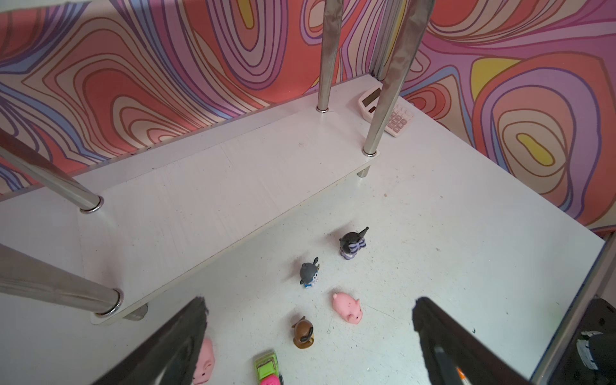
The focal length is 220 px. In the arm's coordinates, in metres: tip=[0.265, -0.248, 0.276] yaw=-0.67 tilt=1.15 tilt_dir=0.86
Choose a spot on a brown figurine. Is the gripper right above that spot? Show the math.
Brown figurine: at (302, 332)
Going straight down, the gripper lands at: (292, 355)
Gap right in the picture ≈ 0.011 m
Gap up in the picture ≈ 0.020 m
Picture right, in the arm's axes = (cos(yaw), sin(yaw)) = (cos(-0.67), sin(-0.67)) = (0.784, -0.621)
Picture up, in the arm's axes = (-sin(yaw), cos(yaw)) = (0.621, 0.784)
Move = gap right * picture right + gap up * picture up = 0.011 * (0.784, -0.621) + 0.020 * (0.621, 0.784) = (0.021, 0.009) m
New position = tip + move = (0.265, -0.248) + (0.021, 0.009) = (0.286, -0.239) m
Length of the move = sqrt(0.021^2 + 0.009^2) = 0.023 m
Lined up (within 0.02 m)? 0.023 >= 0.02, so no
